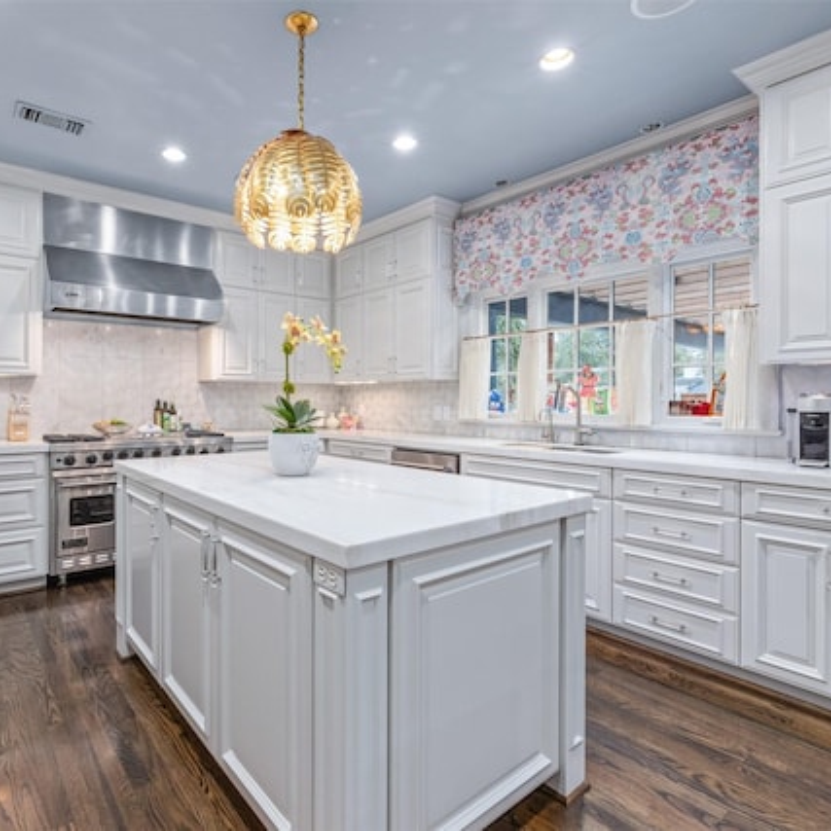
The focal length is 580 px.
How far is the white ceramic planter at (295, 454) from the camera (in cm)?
216.6
